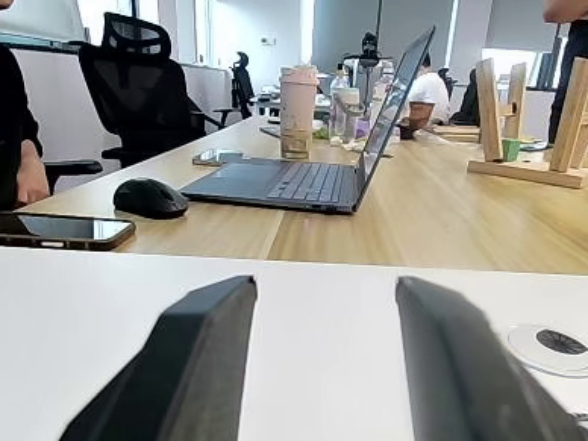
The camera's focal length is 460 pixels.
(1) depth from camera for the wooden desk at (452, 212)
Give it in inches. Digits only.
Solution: 22.4
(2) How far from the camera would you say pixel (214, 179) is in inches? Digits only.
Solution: 25.6
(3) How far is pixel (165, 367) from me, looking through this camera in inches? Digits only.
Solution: 2.5
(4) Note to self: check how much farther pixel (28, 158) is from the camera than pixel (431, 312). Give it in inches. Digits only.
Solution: 36.6
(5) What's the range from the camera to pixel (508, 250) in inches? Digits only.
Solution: 17.5
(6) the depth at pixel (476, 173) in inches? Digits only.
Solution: 32.7
